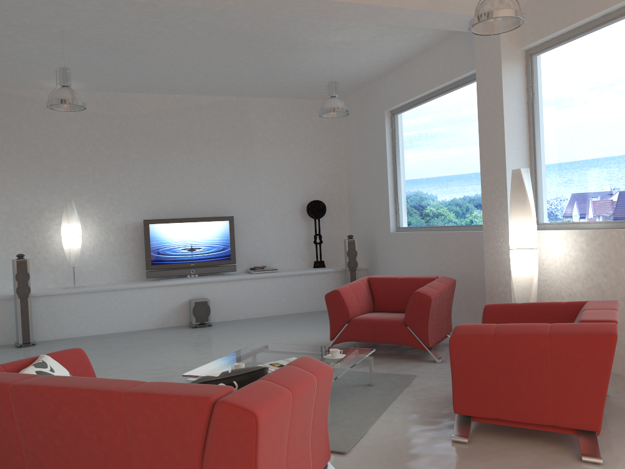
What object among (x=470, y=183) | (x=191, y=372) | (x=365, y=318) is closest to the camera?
(x=191, y=372)

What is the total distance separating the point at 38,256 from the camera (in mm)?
7768

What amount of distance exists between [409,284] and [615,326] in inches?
119

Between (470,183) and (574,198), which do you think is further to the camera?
(470,183)

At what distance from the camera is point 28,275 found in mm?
6892

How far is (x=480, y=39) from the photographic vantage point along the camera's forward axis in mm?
5601

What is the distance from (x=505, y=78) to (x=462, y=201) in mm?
1678

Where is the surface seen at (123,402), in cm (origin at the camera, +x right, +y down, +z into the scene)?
(-75, 67, 214)

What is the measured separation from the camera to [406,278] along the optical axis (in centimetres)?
599

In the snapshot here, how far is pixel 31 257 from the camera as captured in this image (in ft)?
25.4

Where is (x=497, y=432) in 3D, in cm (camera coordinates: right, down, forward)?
(117, 124, 341)

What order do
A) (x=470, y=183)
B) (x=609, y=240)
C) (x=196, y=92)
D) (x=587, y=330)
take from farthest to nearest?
(x=196, y=92) → (x=470, y=183) → (x=609, y=240) → (x=587, y=330)

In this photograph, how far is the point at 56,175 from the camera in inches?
309

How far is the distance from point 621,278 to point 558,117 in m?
1.64

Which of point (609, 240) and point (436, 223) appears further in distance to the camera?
point (436, 223)

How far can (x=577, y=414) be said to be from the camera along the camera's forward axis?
3.04 meters

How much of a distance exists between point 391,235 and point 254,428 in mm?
6261

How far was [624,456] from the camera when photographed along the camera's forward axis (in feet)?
9.79

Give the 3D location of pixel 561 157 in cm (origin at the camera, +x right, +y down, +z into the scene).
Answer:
(235, -73, 511)

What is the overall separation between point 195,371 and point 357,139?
573 cm

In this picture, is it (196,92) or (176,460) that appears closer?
(176,460)

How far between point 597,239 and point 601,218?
22 cm

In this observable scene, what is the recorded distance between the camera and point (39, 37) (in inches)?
227
